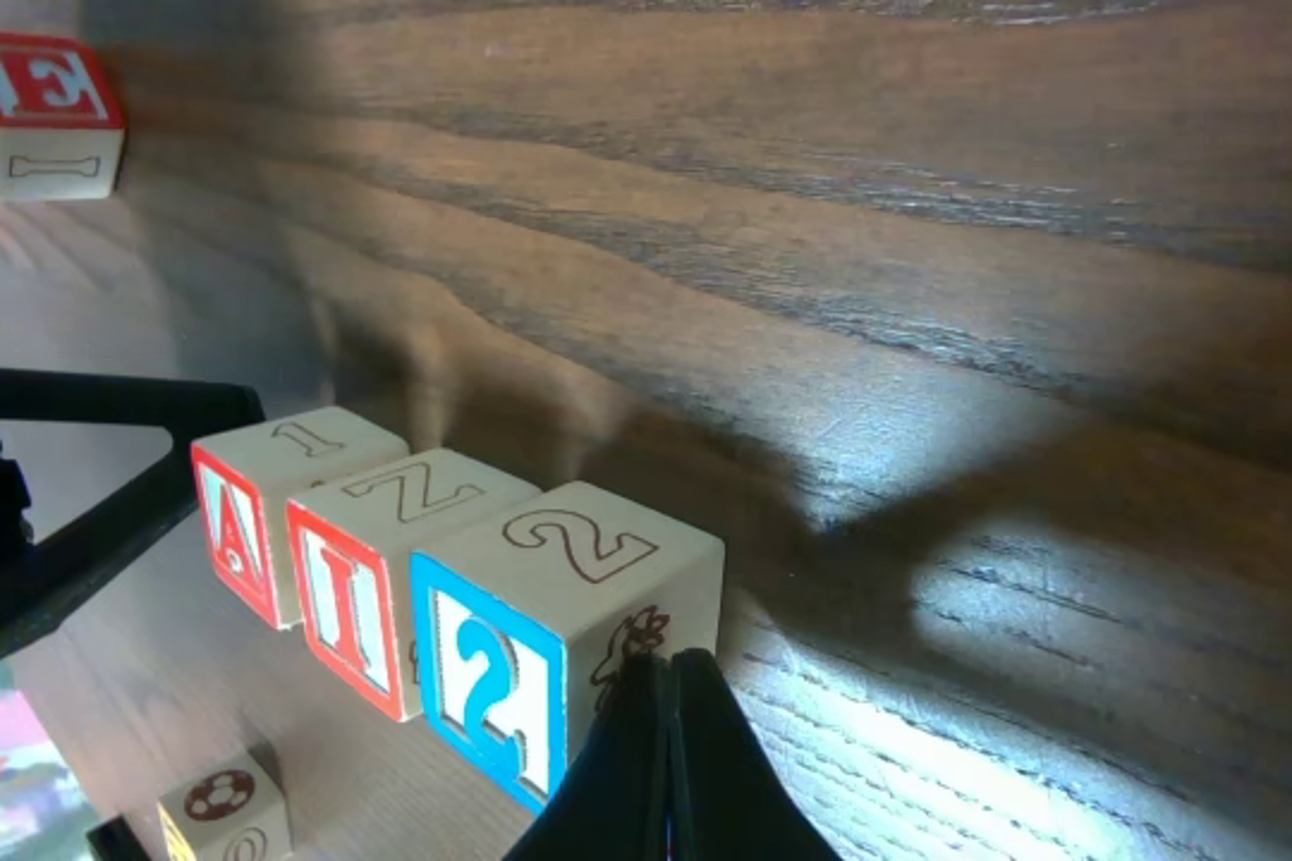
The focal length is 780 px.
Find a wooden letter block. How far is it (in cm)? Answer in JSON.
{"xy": [364, 517], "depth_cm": 11.6}
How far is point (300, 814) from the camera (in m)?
0.262
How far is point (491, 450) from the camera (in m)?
0.135
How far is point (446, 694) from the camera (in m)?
0.104
